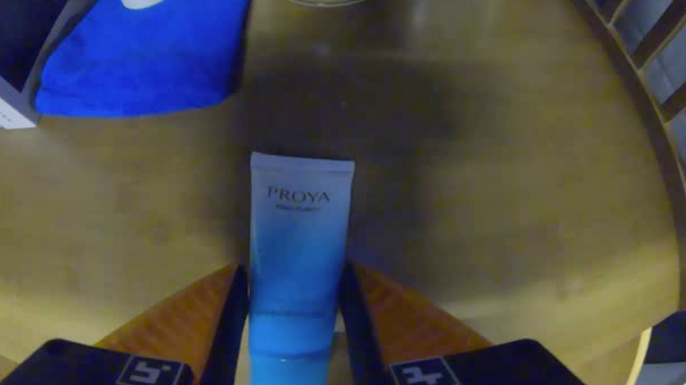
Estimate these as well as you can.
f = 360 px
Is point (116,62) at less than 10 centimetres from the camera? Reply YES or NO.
NO.
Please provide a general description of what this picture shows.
A gripper with two orange and black fingers is positioned around a labelled tube on a rounded wooden surface, with a blue cloth lying nearby.
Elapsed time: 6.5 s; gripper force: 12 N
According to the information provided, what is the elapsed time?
The elapsed time is 6.5 s.
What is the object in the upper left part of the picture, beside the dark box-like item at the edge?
It is a bright blue cloth.
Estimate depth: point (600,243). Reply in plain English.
Looks like 16.1 centimetres.
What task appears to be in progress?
Picking up or placing a tube.
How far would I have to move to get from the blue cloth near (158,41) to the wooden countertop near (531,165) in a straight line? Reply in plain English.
Looks like 22.3 centimetres.
